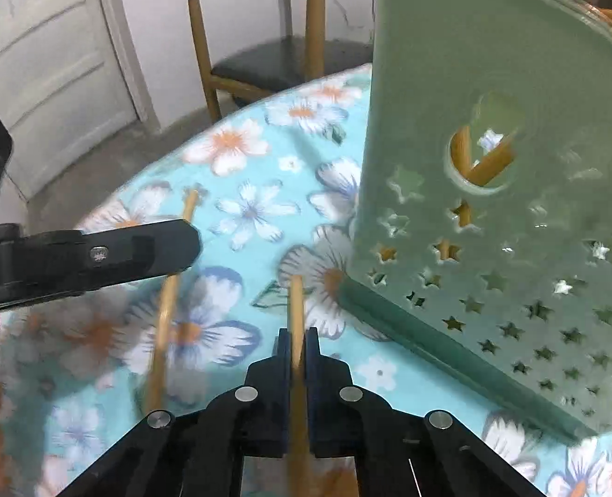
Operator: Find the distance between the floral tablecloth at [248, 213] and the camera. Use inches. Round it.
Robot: 6 in
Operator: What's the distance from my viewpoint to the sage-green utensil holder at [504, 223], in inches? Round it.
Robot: 2 in
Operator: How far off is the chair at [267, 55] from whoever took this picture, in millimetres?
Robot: 582 mm
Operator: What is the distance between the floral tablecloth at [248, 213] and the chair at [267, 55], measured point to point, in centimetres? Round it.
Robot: 63 cm
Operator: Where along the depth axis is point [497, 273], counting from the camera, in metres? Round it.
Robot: 0.07 m
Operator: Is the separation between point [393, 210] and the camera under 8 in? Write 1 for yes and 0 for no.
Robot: 1
